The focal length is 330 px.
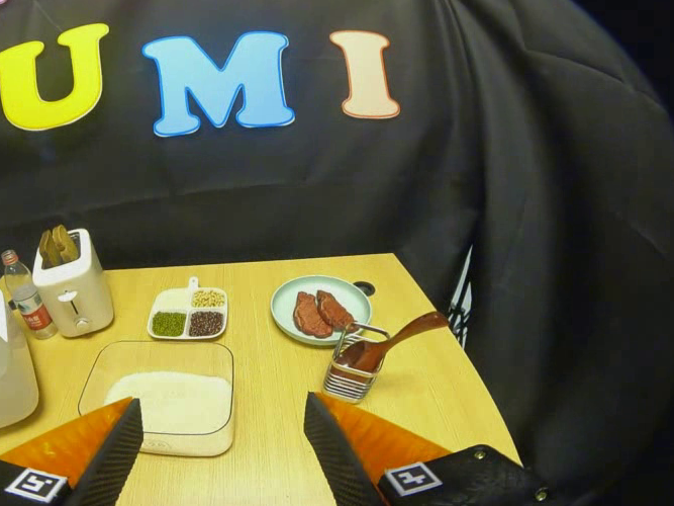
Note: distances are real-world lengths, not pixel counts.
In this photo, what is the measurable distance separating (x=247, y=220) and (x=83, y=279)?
18.13 inches

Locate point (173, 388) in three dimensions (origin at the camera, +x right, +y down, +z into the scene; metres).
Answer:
(-0.228, 0.231, 0.404)

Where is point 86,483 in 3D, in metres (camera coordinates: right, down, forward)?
(-0.063, 0.077, 0.050)

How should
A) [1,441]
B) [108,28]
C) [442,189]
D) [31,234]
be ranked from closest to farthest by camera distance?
[1,441] → [108,28] → [31,234] → [442,189]

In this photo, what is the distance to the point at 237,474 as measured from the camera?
32.5 cm

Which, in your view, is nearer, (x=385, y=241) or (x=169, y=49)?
(x=169, y=49)

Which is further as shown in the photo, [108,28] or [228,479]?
[108,28]

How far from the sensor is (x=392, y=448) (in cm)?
9.8

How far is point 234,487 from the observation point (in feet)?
1.004

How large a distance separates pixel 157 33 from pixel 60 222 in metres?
0.599

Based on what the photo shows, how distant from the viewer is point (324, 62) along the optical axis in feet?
2.328

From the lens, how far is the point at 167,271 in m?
0.695

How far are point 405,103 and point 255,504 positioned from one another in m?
1.022

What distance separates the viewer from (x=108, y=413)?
0.097m

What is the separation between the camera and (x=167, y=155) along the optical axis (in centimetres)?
66.4

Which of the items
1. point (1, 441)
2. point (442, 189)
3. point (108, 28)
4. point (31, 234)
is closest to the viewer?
point (1, 441)

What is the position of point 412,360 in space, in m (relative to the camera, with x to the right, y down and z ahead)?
(0.151, 0.212, 0.562)

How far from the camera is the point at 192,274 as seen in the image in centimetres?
70.0

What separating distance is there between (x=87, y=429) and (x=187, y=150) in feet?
2.438

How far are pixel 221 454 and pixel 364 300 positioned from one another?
16.63 inches

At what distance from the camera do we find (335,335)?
1.927ft

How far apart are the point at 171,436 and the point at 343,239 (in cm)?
74.9

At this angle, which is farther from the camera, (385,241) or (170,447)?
(385,241)
